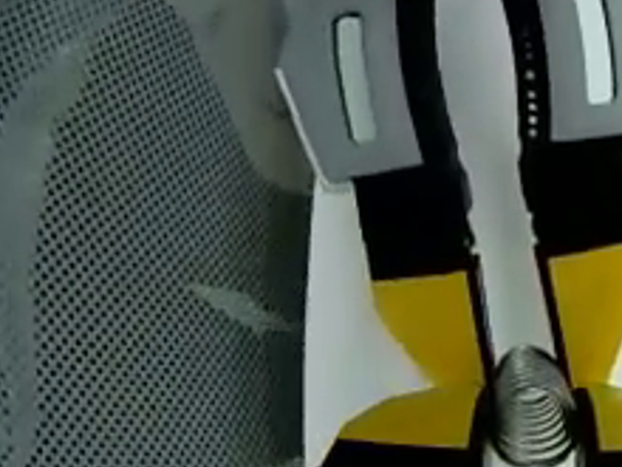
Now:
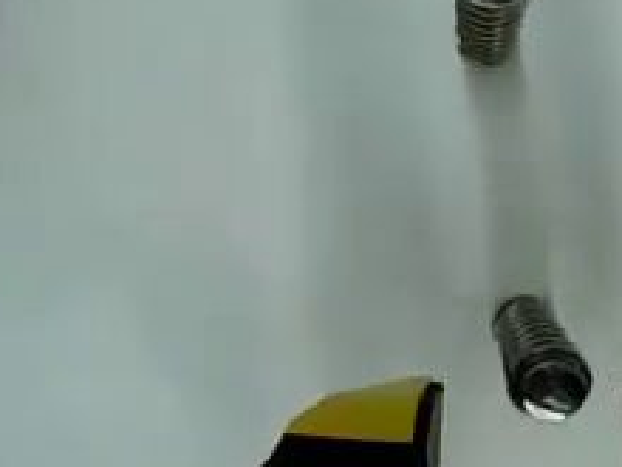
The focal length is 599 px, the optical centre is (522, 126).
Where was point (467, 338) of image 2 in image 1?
out of view
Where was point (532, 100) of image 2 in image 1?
out of view
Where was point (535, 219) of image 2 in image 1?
out of view
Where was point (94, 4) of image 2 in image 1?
out of view
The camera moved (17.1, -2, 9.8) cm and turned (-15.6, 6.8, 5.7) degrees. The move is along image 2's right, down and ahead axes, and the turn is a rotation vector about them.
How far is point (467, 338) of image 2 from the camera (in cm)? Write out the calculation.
In image 1: out of view, so can't triangulate
Estimated depth ≈ 15.1 cm
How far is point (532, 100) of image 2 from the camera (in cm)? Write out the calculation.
In image 1: out of view, so can't triangulate
Estimated depth ≈ 15.9 cm
